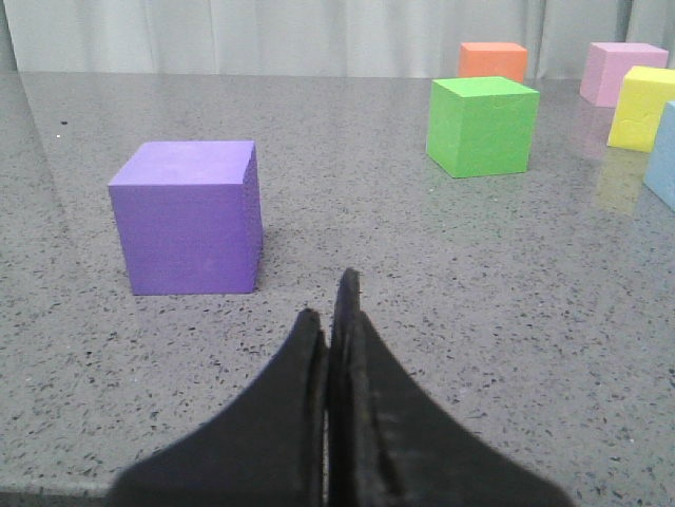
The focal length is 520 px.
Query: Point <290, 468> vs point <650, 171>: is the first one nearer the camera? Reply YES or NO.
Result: YES
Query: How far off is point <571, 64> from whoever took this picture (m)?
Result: About 0.704 m
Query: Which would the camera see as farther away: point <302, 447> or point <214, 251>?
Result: Point <214, 251>
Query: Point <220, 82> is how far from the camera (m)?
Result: About 0.692 m
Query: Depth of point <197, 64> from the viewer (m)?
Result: About 0.734 m
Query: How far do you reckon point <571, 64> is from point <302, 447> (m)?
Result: About 0.756 m
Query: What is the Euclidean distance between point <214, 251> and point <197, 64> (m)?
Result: About 0.562 m
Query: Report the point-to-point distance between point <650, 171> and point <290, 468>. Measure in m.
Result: About 0.398 m
